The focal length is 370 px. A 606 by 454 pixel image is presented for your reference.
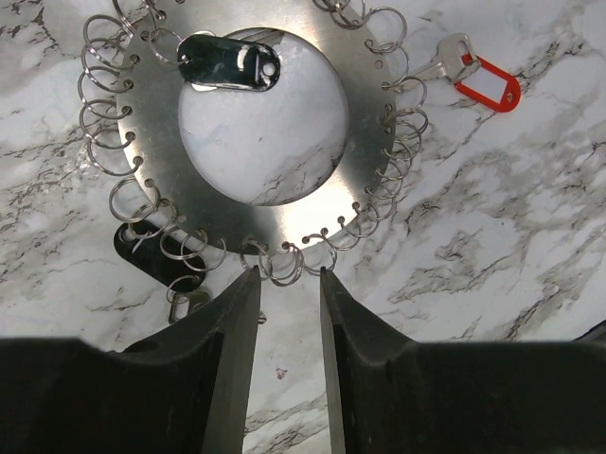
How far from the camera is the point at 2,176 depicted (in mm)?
165

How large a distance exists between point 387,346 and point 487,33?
0.213 m

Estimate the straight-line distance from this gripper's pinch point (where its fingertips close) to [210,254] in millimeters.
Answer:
65

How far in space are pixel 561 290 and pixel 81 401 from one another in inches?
12.47

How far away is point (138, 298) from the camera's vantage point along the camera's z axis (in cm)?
19.2

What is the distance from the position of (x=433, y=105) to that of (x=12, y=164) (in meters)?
0.215

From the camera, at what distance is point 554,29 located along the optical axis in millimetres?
222

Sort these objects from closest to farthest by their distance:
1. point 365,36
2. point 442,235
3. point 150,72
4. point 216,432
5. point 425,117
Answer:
1. point 216,432
2. point 150,72
3. point 365,36
4. point 425,117
5. point 442,235

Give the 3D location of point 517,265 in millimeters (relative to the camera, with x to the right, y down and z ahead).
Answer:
(146, 23, 254)

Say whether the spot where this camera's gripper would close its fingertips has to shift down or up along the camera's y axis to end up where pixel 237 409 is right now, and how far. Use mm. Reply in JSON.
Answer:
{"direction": "down", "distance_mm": 30}

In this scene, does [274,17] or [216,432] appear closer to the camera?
[216,432]

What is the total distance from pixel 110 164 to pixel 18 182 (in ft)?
0.131

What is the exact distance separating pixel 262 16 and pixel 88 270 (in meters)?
0.151

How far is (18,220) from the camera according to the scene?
0.559 feet

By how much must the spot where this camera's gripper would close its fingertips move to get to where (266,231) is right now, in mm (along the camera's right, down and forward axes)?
(-15, -19, 51)

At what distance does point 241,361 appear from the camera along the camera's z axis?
10.7 centimetres

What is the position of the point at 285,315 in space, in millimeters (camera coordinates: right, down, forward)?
(-12, 49, 216)

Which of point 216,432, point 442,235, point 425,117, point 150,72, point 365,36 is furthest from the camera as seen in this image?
point 442,235

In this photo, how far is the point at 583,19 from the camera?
8.89 inches

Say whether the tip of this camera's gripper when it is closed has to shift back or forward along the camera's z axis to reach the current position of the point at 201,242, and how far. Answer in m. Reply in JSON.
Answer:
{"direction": "forward", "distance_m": 0.045}

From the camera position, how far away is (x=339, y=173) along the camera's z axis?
0.204m

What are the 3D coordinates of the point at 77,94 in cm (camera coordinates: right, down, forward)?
(-10.3, -6.2, 16.6)

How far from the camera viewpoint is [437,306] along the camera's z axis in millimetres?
244

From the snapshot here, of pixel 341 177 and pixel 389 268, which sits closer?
pixel 341 177

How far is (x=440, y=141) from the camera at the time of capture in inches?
8.59

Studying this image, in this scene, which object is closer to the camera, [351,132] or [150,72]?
[150,72]

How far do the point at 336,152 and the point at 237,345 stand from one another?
133 mm
